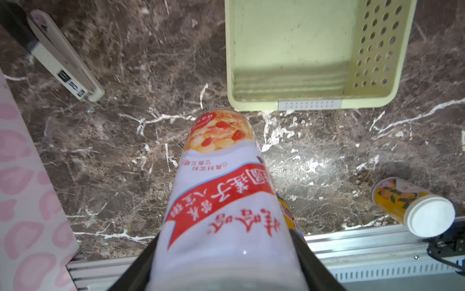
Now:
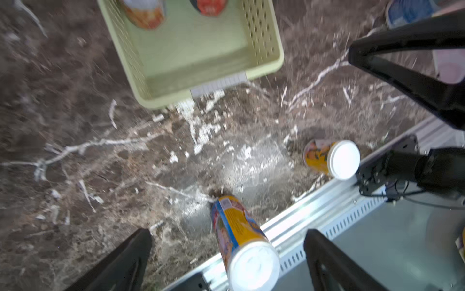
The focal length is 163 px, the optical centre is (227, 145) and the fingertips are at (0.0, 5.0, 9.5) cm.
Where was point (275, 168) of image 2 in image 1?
[336, 191]
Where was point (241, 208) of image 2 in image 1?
[289, 214]
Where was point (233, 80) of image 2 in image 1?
[325, 105]
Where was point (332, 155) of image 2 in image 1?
[416, 208]
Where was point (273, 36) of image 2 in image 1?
[392, 66]
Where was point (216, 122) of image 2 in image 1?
[292, 128]
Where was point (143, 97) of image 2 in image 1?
[233, 95]
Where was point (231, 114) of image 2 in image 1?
[310, 124]
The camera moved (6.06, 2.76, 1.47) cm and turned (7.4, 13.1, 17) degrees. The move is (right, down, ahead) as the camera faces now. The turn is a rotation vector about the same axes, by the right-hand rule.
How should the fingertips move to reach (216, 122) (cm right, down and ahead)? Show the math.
Match in image 1: (292, 128)
Lens distortion: small
Corrected for the turn = (292, 128) rotated by (-7.4, -13.1, -17) degrees = (248, 138)
Disparity in x = 248 − 216 = 32 px
Pixels from centre = 248 − 227 = 21 px
Depth = (focal length × move right − pixels from centre × move ahead) ÷ disparity = (163 × 6.06 − 21 × 1.47) ÷ 32 = (987.78 − 30.87) ÷ 32 = 956.91 ÷ 32 = 29.9 cm
Right of the camera ≈ -1.9 cm
Down from the camera ≈ -3.9 cm
From the fingertips = (right, down, depth) − fingertips = (-1.9, -3.9, 29.9) − (0.0, 5.0, 9.5) = (-1.9, -8.9, 20.4) cm
Is that point where the fingertips would close? no
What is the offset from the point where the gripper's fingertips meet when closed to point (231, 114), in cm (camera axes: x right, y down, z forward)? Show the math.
Match in image 1: (310, 124)
Lens distortion: small
Corrected for the turn = (310, 124) rotated by (-7.4, -13.1, -17) degrees = (261, 130)
Disparity in x = 261 − 231 = 30 px
Pixels from centre = 261 − 227 = 34 px
Depth = (focal length × move right − pixels from centre × move ahead) ÷ disparity = (163 × 6.06 − 34 × 1.47) ÷ 30 = (987.78 − 49.98) ÷ 30 = 937.8 ÷ 30 = 31.3 cm
Right of the camera ≈ 0.9 cm
Down from the camera ≈ -5.6 cm
From the fingertips = (right, down, depth) − fingertips = (0.9, -5.6, 31.3) − (0.0, 5.0, 9.5) = (0.9, -10.6, 21.8) cm
Is that point where the fingertips would close? no
